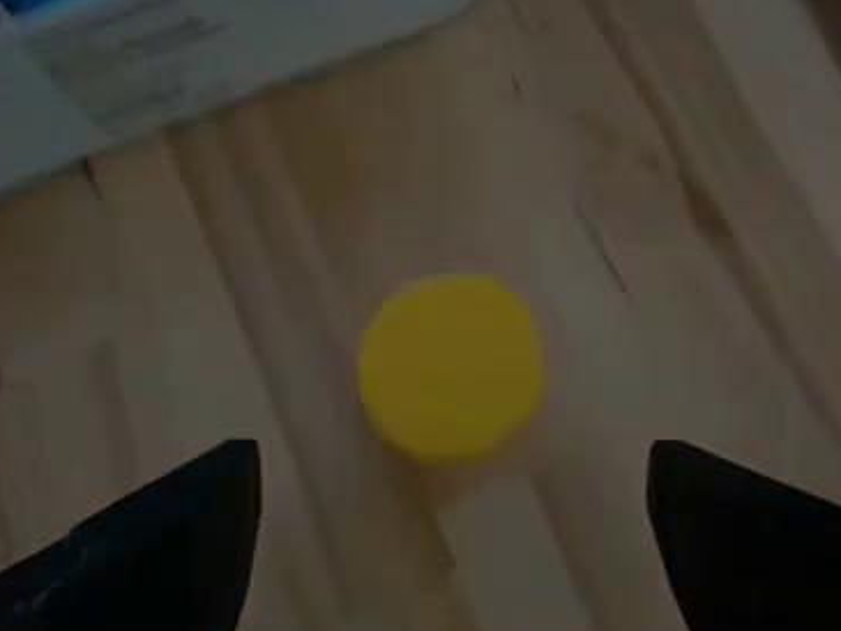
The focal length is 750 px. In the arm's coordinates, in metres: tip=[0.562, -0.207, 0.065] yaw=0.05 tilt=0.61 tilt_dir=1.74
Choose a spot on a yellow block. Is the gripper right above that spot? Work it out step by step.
Yellow block: pixel (450, 369)
Going straight down, the gripper lands at: (462, 468)
Offset right in the picture ≈ -0.001 m
Offset up in the picture ≈ 0.015 m
Picture right, in the arm's axes = (cos(yaw), sin(yaw)) = (cos(0.05), sin(0.05)) = (0.999, 0.050)
Picture up, in the arm's axes = (-sin(yaw), cos(yaw)) = (-0.050, 0.999)
Move = offset right · picture right + offset up · picture up = -0.001 · (0.999, 0.050) + 0.015 · (-0.050, 0.999) = (-0.002, 0.015) m
Target = tip + move = (0.562, -0.207) + (-0.002, 0.015) = (0.560, -0.192) m
Distance to move = √((-0.002)² + 0.015²) = 0.015 m
Lined up (within 0.02 m)? 0.015 < 0.02, so yes
